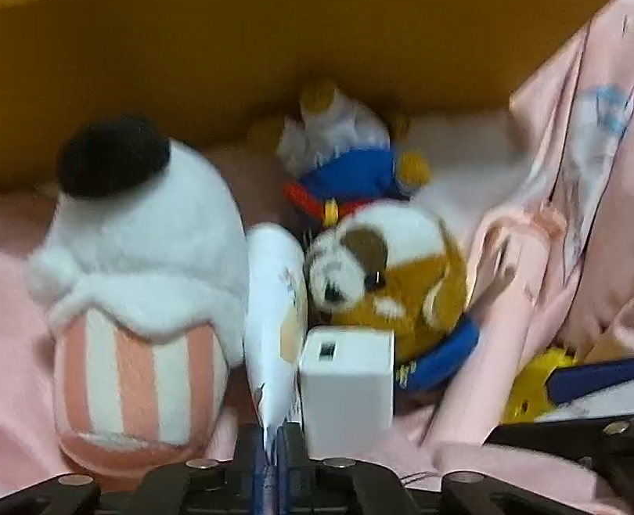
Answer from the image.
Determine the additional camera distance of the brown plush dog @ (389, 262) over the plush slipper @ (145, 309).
It's 6.0 cm farther away.
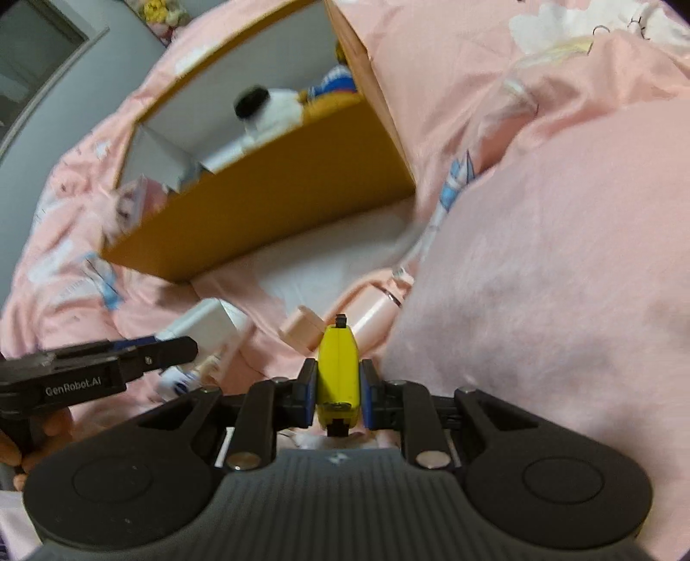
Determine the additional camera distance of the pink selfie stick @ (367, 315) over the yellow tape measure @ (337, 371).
It's 9.1 cm farther away.
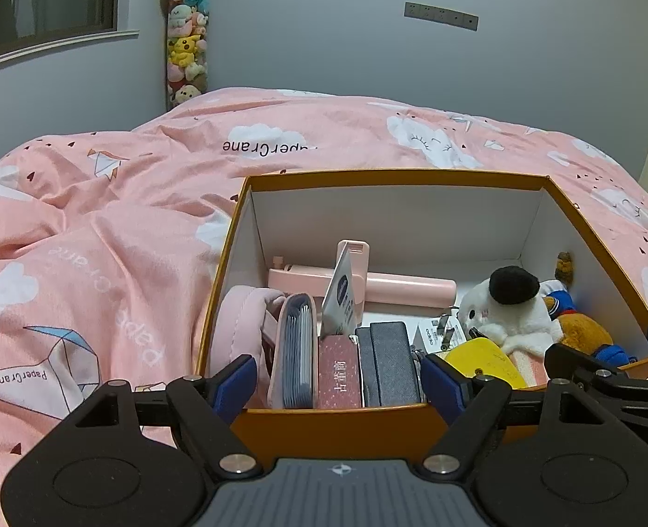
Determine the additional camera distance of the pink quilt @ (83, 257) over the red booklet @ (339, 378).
It's 9.5 cm farther away.
